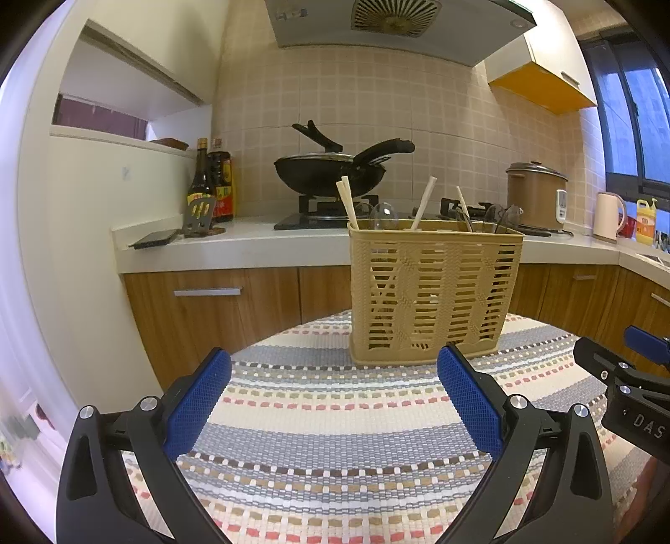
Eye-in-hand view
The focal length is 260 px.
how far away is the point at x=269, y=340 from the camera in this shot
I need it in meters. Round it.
0.31 meters
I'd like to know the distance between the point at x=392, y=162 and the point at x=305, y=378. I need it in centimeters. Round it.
91 centimeters
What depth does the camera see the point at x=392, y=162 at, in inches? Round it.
36 inches
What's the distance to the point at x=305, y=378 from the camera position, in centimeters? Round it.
25 centimeters
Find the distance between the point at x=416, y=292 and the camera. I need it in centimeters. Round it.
23 centimeters
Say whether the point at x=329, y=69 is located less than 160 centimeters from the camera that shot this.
Yes
